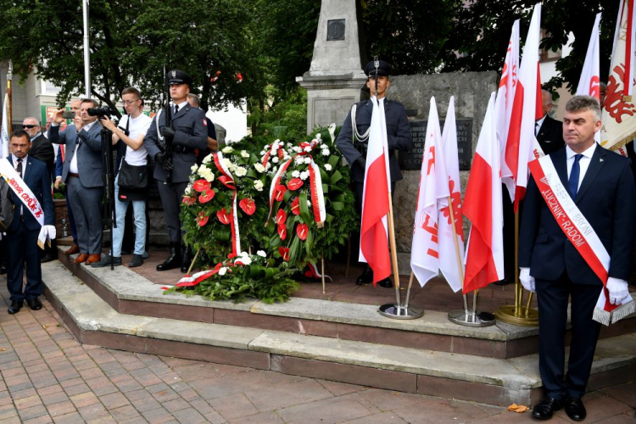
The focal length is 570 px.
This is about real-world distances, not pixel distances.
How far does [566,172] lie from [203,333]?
3071 mm

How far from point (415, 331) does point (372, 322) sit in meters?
0.34

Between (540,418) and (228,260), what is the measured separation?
311 centimetres

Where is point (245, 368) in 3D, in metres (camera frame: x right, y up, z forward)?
(-0.58, -1.25, 4.57)

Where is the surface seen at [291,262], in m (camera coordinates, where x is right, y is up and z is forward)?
(-0.25, -0.48, 5.43)

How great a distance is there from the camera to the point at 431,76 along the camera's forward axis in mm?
6227

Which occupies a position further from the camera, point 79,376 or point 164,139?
point 164,139

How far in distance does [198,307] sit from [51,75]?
16428 mm

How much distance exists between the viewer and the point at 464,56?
12.7 metres

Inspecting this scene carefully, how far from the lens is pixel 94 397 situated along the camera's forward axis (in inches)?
161

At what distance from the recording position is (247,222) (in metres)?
5.72

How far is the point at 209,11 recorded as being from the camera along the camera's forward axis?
17.3 m

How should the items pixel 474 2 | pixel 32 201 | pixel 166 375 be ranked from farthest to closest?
1. pixel 474 2
2. pixel 32 201
3. pixel 166 375

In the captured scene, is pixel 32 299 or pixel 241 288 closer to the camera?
pixel 241 288

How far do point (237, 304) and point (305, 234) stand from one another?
93cm

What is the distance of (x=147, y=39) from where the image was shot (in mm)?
17766

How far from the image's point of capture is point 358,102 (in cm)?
640

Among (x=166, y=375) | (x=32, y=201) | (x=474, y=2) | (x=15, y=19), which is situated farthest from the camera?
(x=15, y=19)

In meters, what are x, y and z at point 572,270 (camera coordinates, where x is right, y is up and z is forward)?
(1.61, -0.37, 3.62)

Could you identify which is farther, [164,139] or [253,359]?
[164,139]

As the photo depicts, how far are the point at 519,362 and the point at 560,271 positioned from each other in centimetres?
88

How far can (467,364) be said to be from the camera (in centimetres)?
412

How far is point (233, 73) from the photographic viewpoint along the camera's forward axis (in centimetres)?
1961
